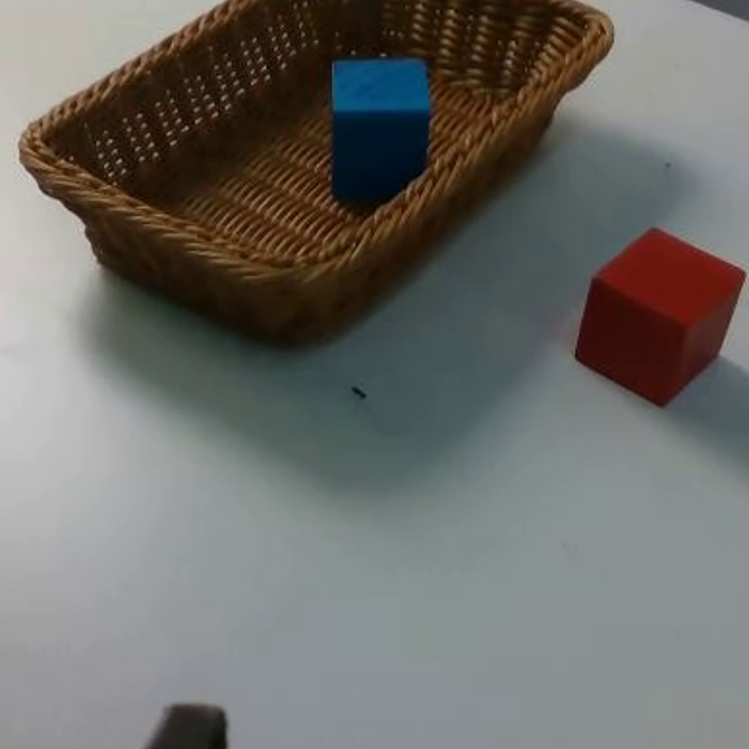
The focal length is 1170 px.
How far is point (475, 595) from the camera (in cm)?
47.4
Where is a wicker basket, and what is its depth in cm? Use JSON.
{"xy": [190, 161], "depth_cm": 65.9}
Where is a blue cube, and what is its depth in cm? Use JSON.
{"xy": [379, 95], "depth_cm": 60.2}
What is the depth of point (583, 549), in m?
0.49
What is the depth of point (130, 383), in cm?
56.2
